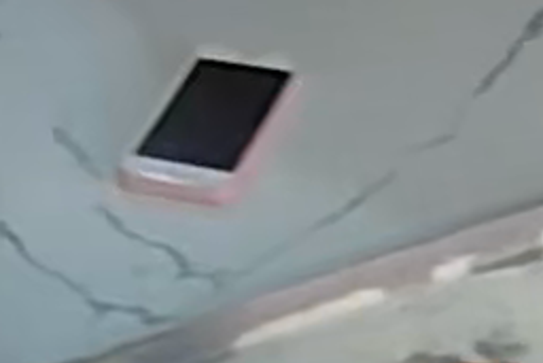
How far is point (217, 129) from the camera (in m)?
0.896
